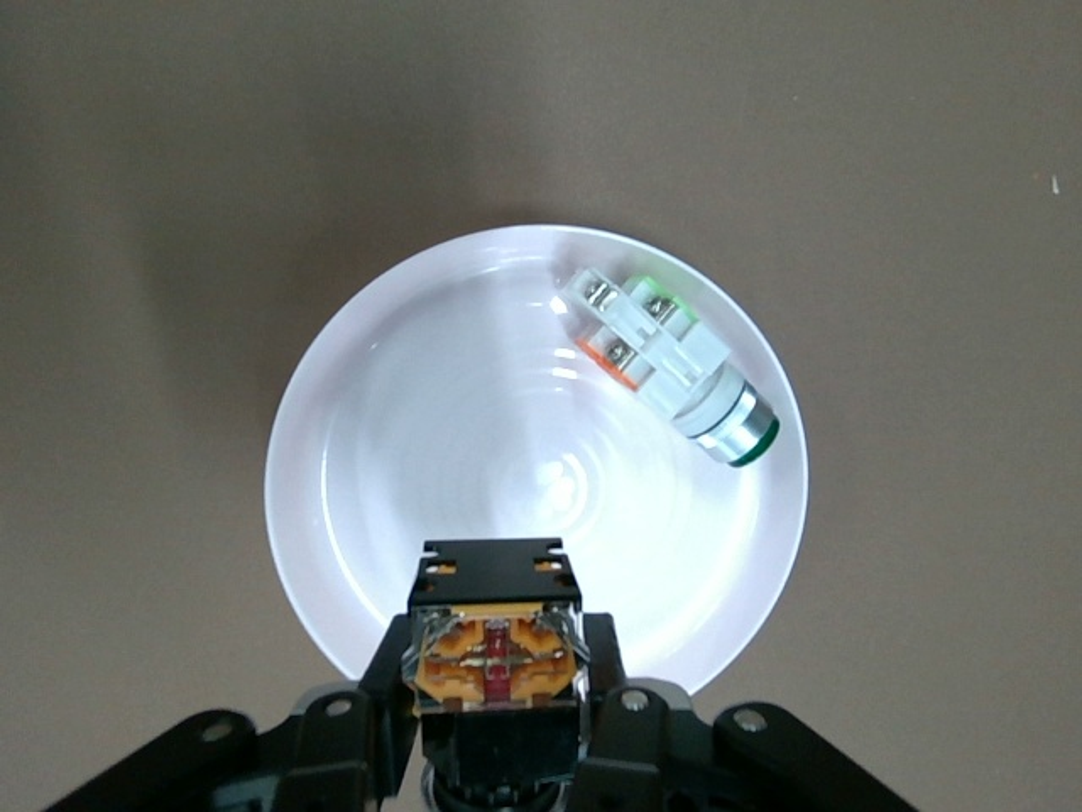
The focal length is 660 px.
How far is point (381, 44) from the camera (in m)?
0.20
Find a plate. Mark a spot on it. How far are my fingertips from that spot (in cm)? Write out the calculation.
Where the fingertips would meet: at (501, 647), depth ≈ 16.4 cm
Plate: at (445, 413), depth ≈ 22.5 cm
Ahead = object depth − fingertip depth = 22.5 − 16.4 = 6.1 cm
Right of the fingertips ≈ -2.3 cm
Down from the fingertips ≈ -5.8 cm
Distance = √(ahead² + right² + down²) = √(6.1² + (-2.3)² + (-5.8)²) = 8.7 cm
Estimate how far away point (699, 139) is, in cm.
21.9
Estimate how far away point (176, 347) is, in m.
0.22
